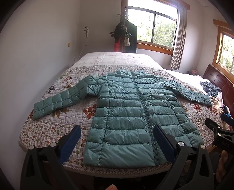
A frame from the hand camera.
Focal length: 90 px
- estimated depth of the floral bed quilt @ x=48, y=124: 11.4 inches
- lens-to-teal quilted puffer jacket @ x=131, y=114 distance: 13.9 inches
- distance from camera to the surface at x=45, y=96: 16.9 inches
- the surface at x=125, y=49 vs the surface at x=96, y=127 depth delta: 58.5 inches
